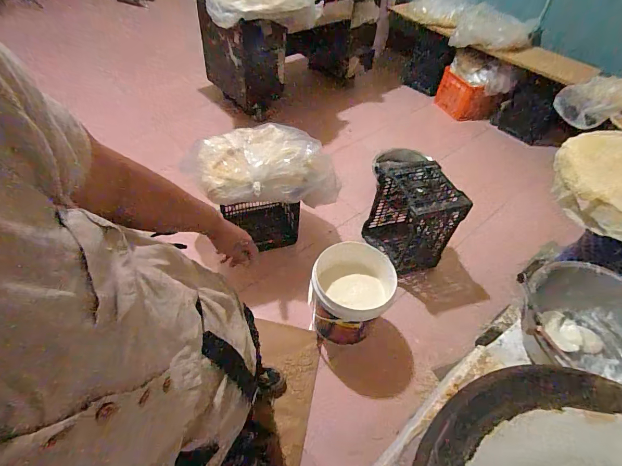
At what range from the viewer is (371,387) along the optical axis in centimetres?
135.5

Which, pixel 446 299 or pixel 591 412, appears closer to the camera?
pixel 591 412

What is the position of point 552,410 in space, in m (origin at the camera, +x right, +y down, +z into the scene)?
(0.355, 0.261, 0.512)

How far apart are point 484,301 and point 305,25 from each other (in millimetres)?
1867

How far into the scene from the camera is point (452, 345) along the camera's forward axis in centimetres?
151.3

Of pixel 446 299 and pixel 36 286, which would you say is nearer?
pixel 36 286

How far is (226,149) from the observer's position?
140.1cm

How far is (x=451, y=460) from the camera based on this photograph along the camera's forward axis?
477 millimetres

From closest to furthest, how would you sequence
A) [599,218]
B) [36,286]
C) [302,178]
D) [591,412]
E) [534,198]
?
[36,286]
[591,412]
[599,218]
[302,178]
[534,198]

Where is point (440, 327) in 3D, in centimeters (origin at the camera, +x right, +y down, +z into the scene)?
(59.0, 43.0, 158.4)

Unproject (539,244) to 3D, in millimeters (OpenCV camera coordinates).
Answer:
(1188, 59, 1810)

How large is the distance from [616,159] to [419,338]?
0.97 metres

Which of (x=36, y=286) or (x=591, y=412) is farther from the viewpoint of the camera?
(x=591, y=412)

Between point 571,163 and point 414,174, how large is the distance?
2.047 ft

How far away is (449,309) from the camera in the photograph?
5.351ft

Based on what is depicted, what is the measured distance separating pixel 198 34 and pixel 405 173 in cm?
184.5

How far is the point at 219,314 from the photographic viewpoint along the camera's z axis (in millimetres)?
522

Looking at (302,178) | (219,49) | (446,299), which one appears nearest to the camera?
(302,178)

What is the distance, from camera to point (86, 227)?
23.8 cm

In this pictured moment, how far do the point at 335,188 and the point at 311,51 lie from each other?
1.64 m

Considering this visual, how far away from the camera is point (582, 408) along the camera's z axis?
0.52m

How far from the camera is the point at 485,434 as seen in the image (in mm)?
489

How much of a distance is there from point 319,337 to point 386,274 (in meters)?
0.40
